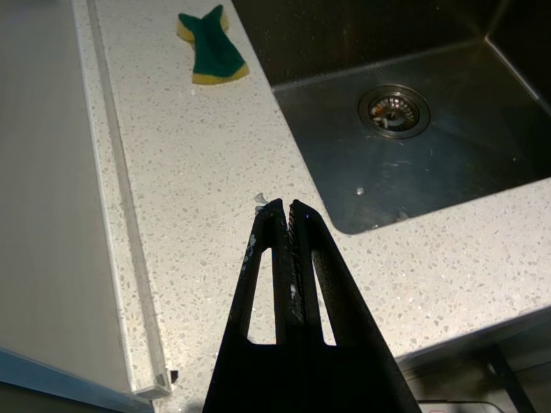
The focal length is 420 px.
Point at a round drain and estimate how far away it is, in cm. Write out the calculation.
Location: (393, 109)
Opposite edges: (358, 111), (429, 111)
Size in pixels = 429 - 358 = 71 px
Physical size ≈ 11.4 cm
Depth = focal length * physical size / size in pixels = 420 * 11.4 / 71 = 67.4 cm
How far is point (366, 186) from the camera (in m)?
0.618
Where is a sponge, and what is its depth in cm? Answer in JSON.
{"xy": [220, 65], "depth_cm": 40.4}
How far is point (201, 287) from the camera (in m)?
0.295
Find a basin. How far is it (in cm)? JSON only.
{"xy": [453, 99], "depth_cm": 68.9}
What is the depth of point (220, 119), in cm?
38.3
